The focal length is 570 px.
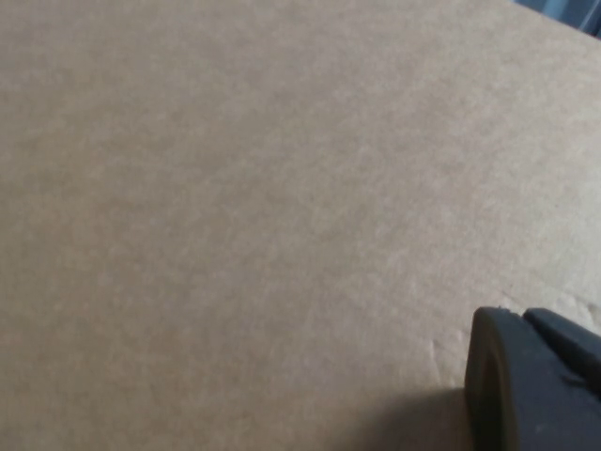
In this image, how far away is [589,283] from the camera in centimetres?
15.0

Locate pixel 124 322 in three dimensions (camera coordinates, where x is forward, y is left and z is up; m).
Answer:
(0.125, 0.037, -0.020)

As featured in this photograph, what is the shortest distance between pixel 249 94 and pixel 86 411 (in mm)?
109

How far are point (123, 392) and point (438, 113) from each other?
0.13 meters

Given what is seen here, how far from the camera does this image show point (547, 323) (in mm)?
105

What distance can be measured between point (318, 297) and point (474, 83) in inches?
4.34

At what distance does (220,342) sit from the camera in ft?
0.41

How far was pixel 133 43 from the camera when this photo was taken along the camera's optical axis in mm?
192

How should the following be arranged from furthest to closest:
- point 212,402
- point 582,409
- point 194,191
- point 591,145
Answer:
point 591,145 → point 194,191 → point 212,402 → point 582,409

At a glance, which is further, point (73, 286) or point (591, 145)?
point (591, 145)

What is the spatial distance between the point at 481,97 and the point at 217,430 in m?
0.14

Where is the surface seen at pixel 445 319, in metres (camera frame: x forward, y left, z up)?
(0.137, -0.036, -0.021)

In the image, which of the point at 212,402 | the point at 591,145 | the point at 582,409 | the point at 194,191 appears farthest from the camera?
the point at 591,145

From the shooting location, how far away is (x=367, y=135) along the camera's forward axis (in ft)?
0.58

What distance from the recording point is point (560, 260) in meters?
0.15

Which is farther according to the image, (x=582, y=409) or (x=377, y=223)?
(x=377, y=223)

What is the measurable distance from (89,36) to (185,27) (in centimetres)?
3.2

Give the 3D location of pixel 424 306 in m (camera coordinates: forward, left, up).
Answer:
(0.138, -0.032, -0.018)

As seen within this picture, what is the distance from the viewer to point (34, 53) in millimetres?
183

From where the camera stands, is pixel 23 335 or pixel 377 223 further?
pixel 377 223

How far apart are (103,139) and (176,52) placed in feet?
0.16

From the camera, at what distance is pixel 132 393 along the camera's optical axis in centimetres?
11.6

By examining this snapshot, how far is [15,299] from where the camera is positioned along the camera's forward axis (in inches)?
4.96
